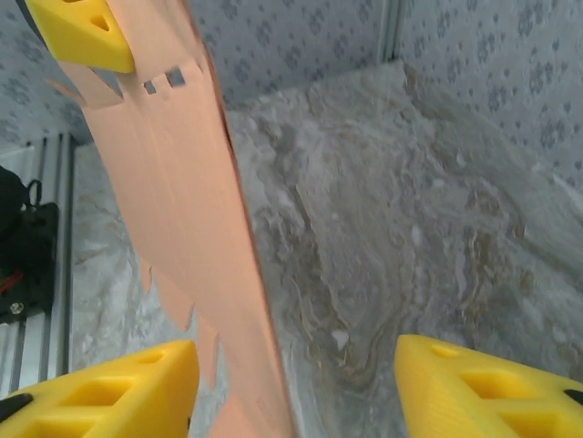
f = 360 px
Input: Work out how far left or right the paper box at (182, 219) is from the claw.
Output: Left 5.5 cm.
Input: Ignoring left-right and up-down, how far ahead of the fingers along the gripper's axis is the paper box at (182, 219)?
Output: 8.9 cm.
